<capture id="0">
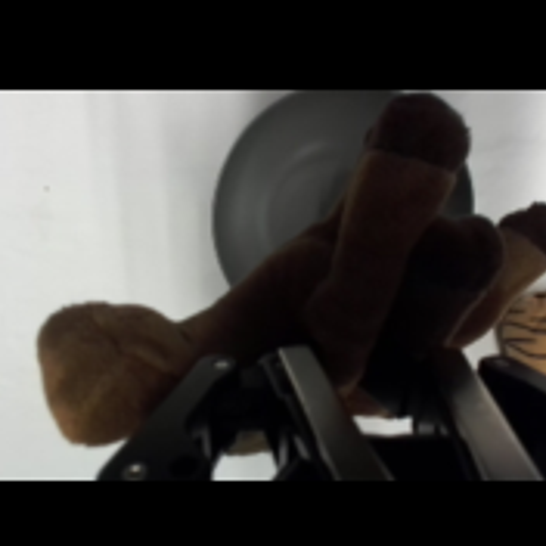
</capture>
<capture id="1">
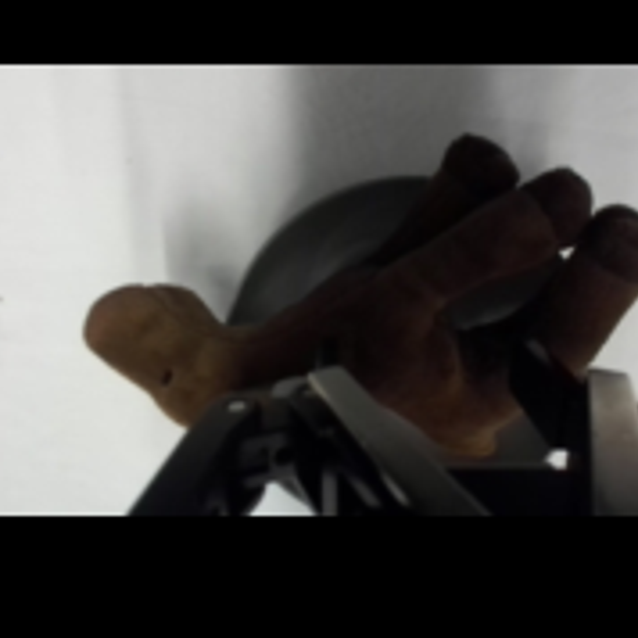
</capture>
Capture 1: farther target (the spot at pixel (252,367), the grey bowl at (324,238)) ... the grey bowl at (324,238)
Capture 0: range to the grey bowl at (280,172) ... 30.6 centimeters
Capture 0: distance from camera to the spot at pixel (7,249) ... 32.0 centimeters
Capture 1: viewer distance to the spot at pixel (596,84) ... 23.1 centimeters
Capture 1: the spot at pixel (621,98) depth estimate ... 23.3 centimeters
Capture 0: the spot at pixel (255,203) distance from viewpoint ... 30.5 centimeters
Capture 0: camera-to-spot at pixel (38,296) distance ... 32.6 centimeters
